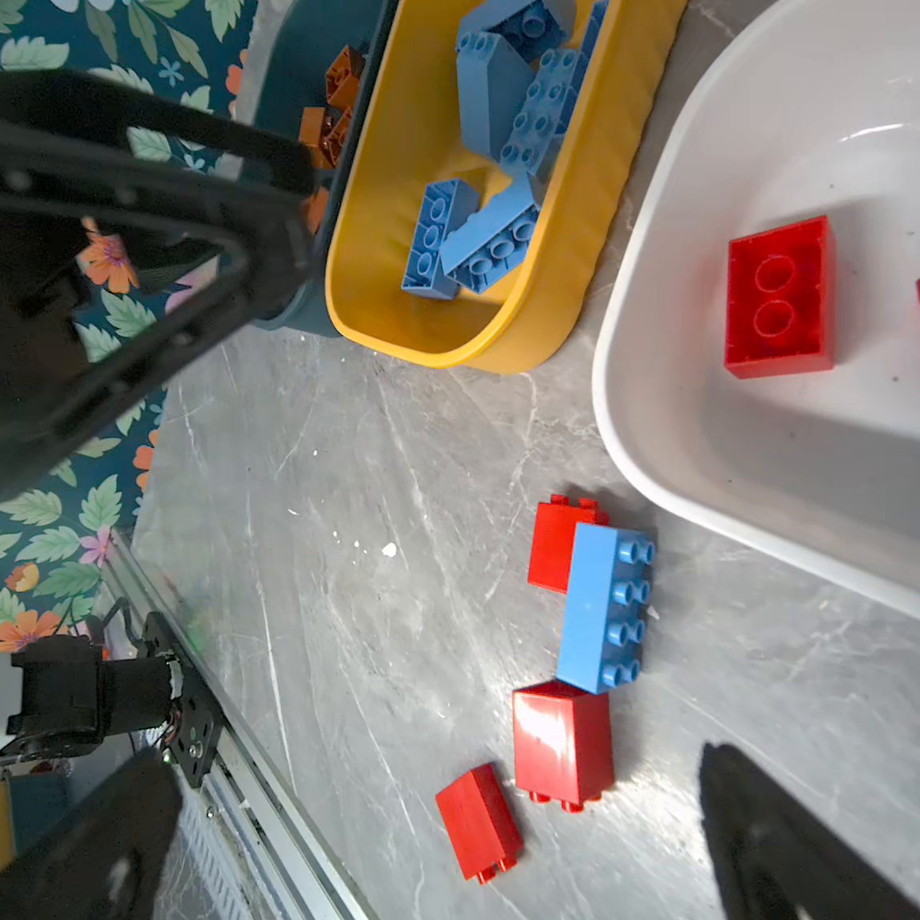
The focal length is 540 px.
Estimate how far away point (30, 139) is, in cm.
8.9
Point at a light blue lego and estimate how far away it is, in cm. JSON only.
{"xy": [597, 663], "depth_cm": 22.1}
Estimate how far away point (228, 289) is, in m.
0.11
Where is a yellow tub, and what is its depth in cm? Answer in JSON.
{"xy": [501, 329], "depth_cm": 23.8}
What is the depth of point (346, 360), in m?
0.43
